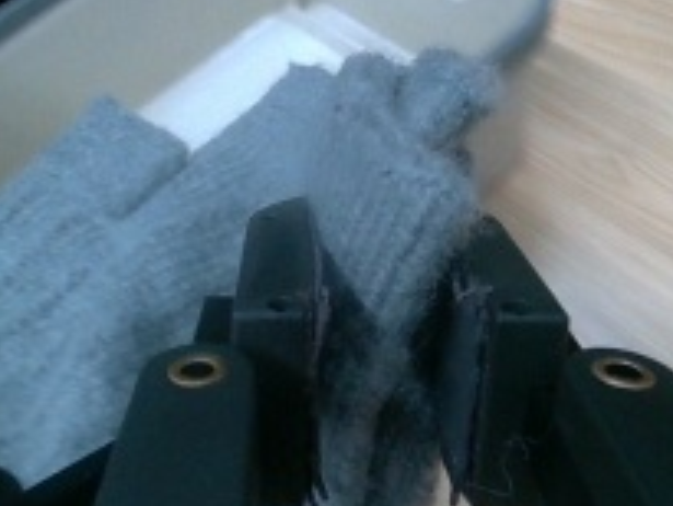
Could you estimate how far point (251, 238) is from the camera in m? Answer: 0.095
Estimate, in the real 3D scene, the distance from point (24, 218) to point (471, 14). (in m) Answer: 0.222
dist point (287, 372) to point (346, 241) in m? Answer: 0.030
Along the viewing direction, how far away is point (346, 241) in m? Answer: 0.101
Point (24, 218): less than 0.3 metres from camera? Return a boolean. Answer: True
